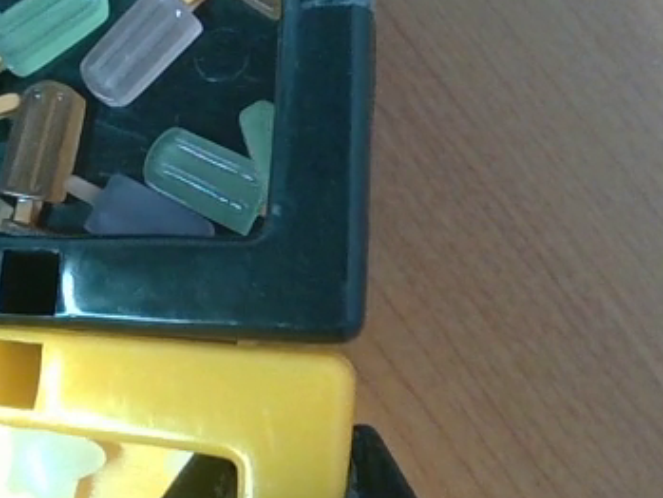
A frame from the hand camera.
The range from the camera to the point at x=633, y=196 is 14.9 centimeters.
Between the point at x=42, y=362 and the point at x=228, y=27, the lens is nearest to the point at x=42, y=362.
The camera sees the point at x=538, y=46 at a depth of 15.5 centimeters.
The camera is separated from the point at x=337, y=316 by 7.3 centimeters.
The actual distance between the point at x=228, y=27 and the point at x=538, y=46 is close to 6.5 centimeters.
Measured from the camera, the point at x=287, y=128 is 7.6 centimeters away.
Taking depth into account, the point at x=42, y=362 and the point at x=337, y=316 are 3.1 centimeters apart.
